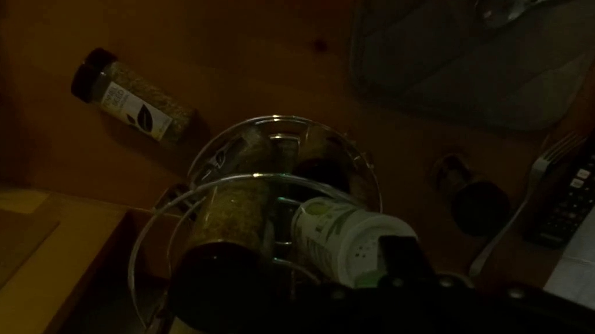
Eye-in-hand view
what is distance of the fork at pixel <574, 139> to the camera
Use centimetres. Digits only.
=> 40.5
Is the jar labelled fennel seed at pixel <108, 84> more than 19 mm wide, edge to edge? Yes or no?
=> yes
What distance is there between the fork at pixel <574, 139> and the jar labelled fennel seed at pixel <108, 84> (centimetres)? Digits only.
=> 41.4
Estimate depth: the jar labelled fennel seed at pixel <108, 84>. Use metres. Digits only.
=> 0.333
